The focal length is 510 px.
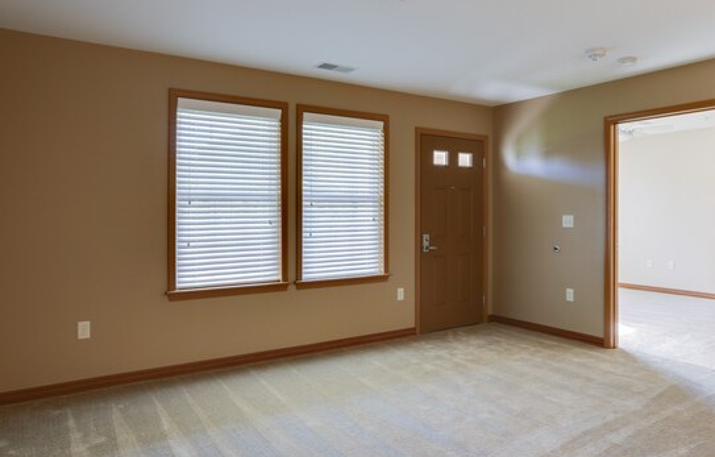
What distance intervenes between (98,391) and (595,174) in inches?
185

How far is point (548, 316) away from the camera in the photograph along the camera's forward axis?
5367 mm

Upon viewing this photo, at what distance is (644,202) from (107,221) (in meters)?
7.90

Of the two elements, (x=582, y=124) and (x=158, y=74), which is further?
(x=582, y=124)

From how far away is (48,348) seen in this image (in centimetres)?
358

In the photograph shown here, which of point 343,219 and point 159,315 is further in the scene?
point 343,219

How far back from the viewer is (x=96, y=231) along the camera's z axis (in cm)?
374

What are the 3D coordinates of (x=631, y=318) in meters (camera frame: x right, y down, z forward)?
(3.37, 1.10, 6.14)

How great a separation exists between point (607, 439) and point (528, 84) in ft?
10.9

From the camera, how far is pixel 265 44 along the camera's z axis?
377 centimetres

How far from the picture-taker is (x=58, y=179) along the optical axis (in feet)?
11.8

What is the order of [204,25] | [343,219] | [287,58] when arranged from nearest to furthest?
1. [204,25]
2. [287,58]
3. [343,219]

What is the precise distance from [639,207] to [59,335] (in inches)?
326

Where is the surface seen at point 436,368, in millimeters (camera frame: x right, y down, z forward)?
(664, 1173, 4206)

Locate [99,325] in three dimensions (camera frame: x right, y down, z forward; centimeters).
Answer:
(-191, 72, 376)

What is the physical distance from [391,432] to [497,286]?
3350 mm

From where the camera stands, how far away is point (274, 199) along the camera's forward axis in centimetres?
447

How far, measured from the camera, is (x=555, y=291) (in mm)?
5300

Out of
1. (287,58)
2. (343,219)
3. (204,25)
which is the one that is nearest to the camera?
(204,25)

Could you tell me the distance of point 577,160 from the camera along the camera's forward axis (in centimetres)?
508

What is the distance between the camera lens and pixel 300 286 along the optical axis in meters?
4.61

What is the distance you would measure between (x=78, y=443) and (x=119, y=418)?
35cm
